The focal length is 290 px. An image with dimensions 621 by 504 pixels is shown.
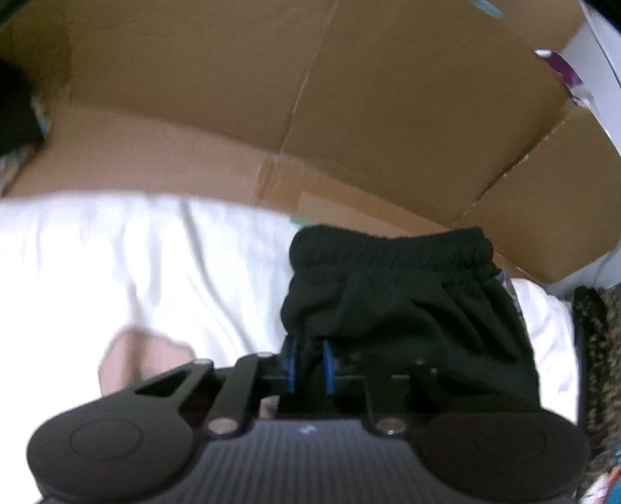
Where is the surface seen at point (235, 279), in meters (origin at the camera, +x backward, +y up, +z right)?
(-0.187, -0.004, -0.049)

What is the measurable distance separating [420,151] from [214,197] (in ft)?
0.666

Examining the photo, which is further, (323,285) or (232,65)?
(232,65)

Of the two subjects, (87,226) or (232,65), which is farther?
(232,65)

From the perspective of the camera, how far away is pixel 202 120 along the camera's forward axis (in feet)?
0.890

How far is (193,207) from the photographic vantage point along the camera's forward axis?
195mm

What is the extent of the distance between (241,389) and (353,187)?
25.7 centimetres

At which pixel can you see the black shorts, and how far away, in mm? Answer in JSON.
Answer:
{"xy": [396, 299], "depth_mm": 157}

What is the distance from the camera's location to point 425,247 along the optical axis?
0.183 m

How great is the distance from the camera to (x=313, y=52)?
0.197m

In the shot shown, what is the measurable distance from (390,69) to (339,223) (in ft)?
0.503

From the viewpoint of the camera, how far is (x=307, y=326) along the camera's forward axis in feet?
0.510

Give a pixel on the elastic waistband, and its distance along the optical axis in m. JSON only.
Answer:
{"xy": [392, 250], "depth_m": 0.176}

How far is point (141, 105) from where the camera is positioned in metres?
0.259

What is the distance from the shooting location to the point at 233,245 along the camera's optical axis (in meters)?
0.197

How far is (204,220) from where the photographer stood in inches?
7.70

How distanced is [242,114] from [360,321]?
242 millimetres

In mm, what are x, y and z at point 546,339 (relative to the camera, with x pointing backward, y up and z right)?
(-259, -82, 295)

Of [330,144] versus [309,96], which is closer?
[309,96]
